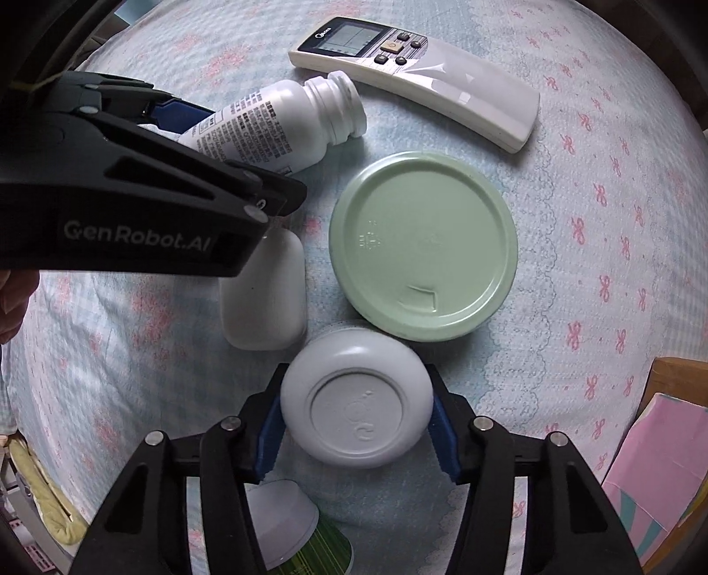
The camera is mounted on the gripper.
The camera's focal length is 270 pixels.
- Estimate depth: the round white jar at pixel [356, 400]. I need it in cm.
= 8.4
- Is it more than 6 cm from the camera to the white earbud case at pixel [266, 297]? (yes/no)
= Yes.
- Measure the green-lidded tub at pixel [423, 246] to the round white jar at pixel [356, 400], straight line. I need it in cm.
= 5.6
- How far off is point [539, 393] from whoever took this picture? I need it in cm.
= 11.8
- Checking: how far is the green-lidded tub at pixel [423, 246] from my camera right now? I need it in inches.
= 3.5
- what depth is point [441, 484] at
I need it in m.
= 0.124
